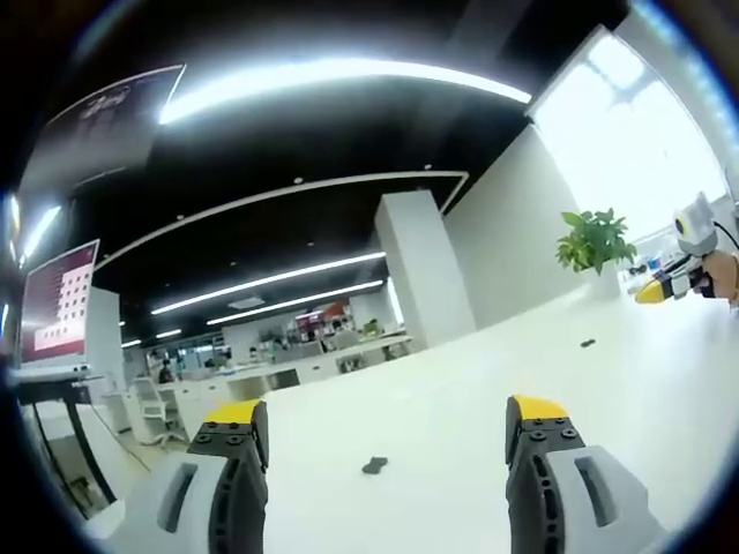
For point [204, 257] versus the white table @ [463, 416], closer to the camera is the white table @ [463, 416].
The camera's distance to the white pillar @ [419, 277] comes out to 2.7 metres.
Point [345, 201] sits 2.8 metres from the camera.
